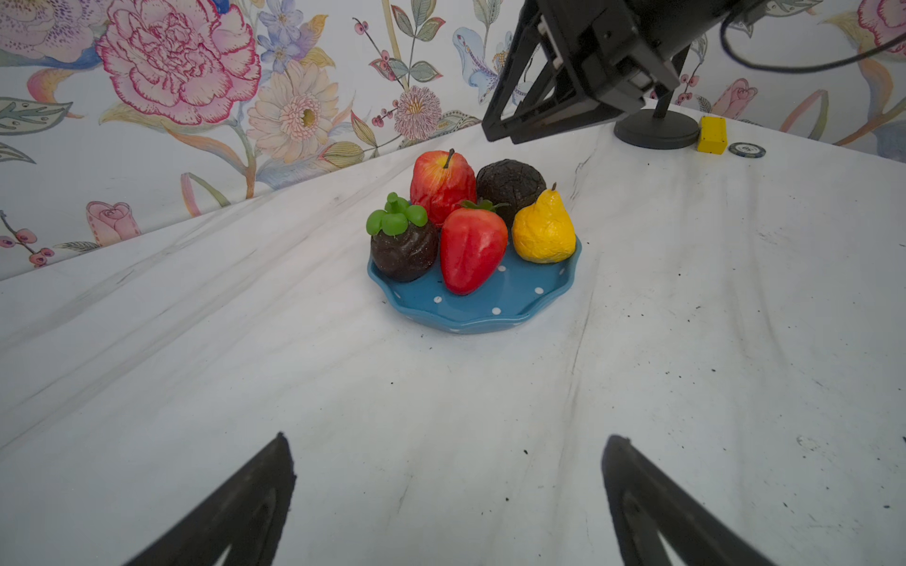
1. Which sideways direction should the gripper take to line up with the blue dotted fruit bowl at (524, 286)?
right
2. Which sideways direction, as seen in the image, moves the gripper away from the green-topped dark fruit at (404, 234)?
right
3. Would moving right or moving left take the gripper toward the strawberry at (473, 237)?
right
